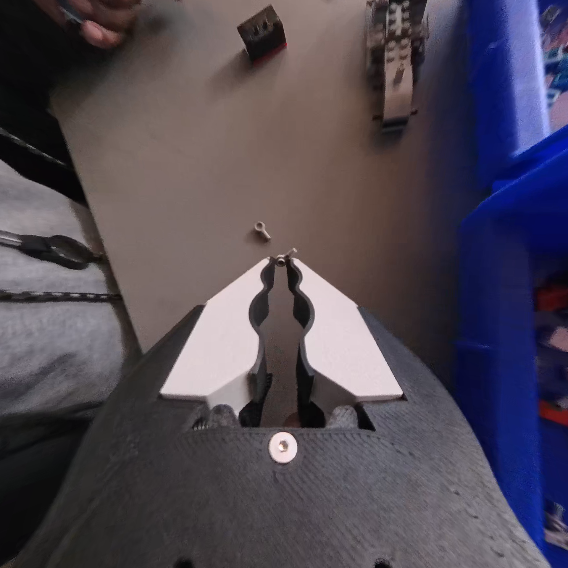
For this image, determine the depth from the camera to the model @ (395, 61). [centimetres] around 15.8 centimetres
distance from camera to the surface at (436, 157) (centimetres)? around 16.0 centimetres
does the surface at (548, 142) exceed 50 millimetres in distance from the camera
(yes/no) yes
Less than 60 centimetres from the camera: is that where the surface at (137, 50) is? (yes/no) yes
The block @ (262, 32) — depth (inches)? around 7.4 inches
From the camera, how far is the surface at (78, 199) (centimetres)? around 23.8 centimetres
